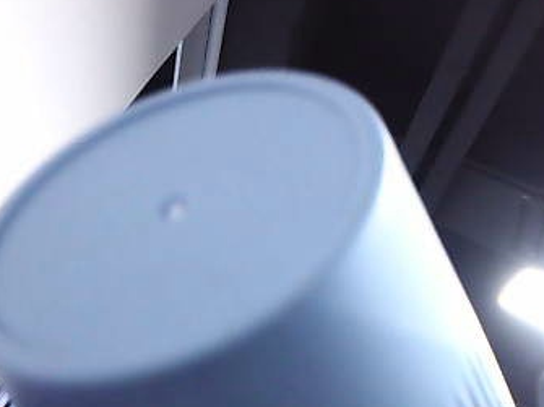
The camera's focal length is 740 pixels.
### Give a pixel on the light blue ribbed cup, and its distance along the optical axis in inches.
x=275, y=396, 3 inches

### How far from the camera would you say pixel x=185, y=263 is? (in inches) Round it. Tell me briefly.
Roughly 3 inches.

